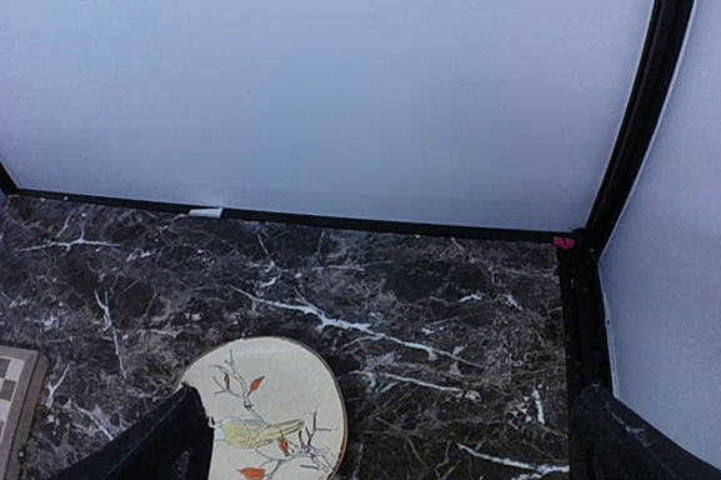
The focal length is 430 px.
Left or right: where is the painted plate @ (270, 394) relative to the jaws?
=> Left
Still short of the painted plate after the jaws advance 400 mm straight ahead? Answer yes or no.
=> No
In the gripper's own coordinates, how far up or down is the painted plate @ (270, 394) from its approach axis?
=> Down 276 mm
